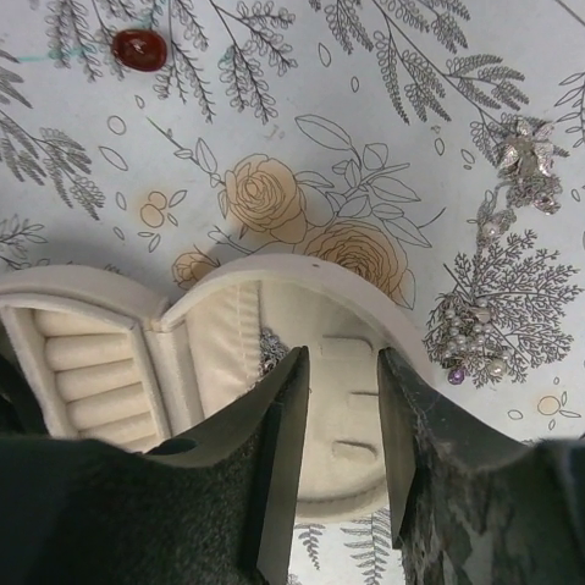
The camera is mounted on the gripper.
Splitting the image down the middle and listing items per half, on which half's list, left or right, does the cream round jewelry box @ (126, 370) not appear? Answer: right
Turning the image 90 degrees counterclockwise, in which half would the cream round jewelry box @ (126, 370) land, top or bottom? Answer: bottom
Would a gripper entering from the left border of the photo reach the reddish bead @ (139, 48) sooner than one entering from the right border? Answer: yes
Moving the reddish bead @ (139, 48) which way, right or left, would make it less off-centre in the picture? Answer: right
